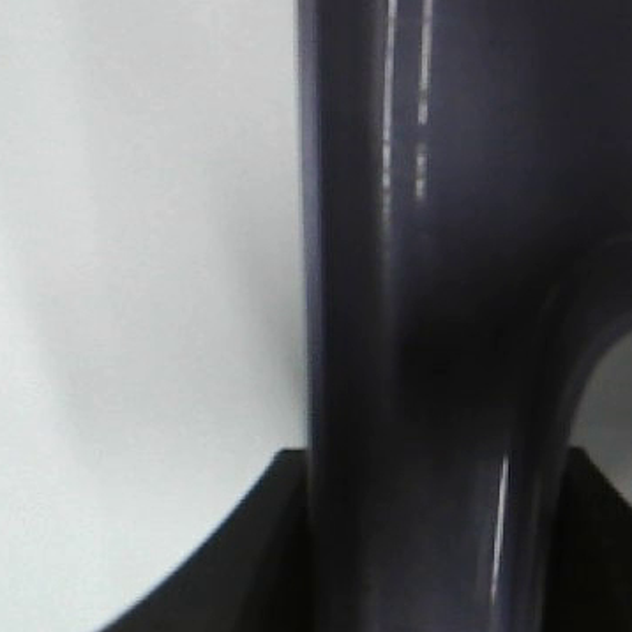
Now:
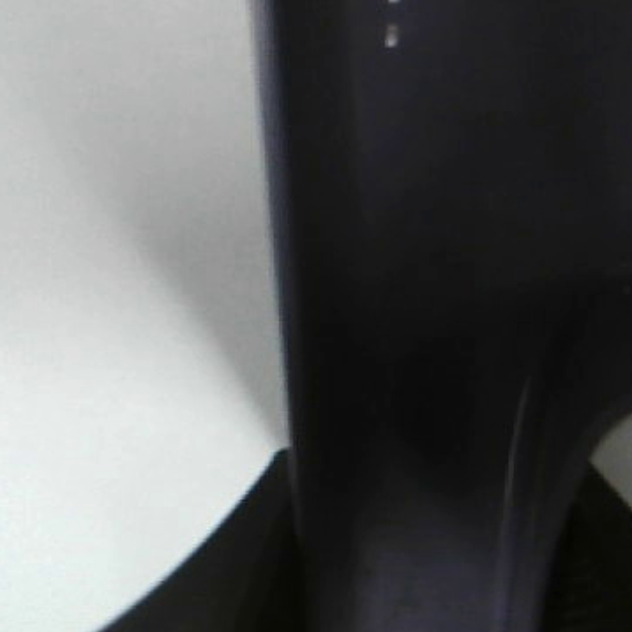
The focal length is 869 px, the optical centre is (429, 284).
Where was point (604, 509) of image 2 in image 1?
on the gripper
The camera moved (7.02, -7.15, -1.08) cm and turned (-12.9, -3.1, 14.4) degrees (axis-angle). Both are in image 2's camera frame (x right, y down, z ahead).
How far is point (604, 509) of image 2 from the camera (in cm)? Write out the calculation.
Same point in image 1: it moves with the camera, so can't triangulate
Depth ≈ 9.9 cm
